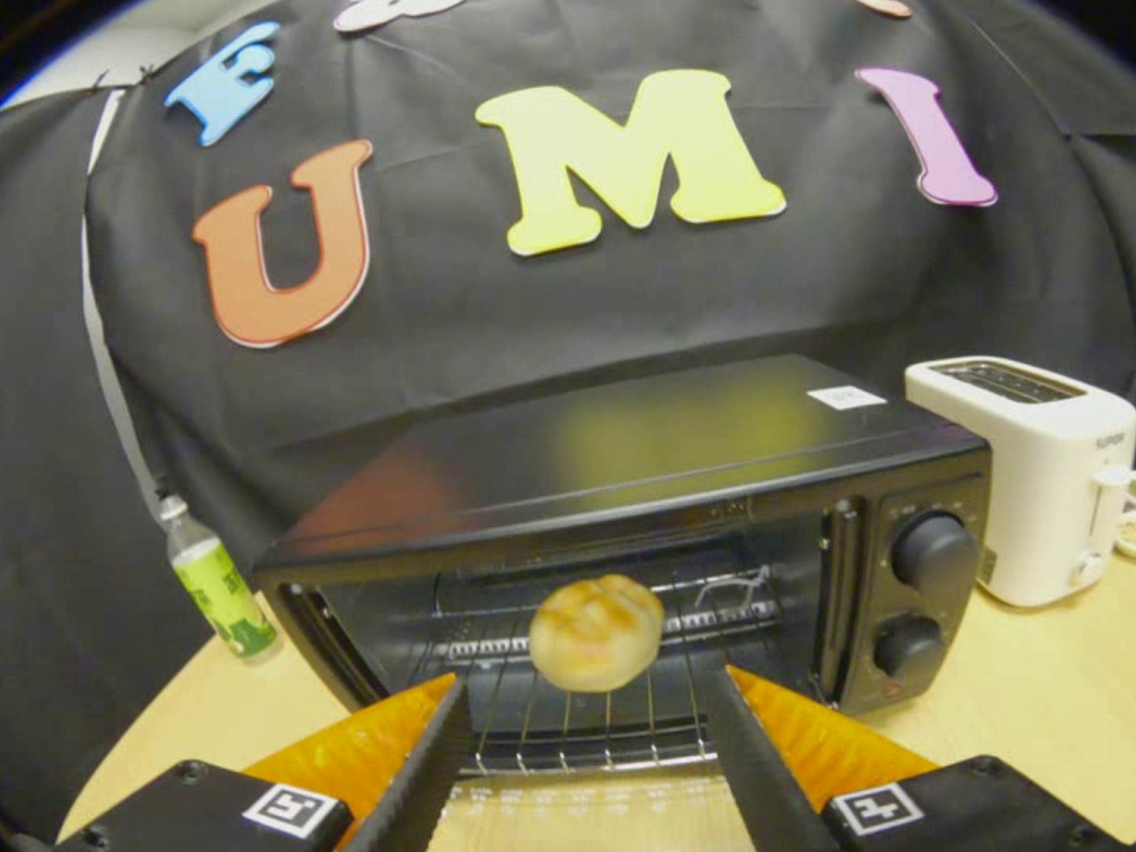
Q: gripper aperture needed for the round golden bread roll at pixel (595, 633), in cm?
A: Approximately 6.4 centimetres
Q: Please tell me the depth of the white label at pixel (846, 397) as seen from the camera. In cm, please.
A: Approximately 22.8 centimetres
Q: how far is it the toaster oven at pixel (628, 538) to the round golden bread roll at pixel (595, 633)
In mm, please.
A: Approximately 77 millimetres
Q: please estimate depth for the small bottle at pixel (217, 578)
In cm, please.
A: Approximately 38.1 centimetres
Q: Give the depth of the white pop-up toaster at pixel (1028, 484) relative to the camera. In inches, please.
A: Approximately 9.1 inches
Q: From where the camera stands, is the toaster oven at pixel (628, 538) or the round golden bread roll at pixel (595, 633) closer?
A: The toaster oven
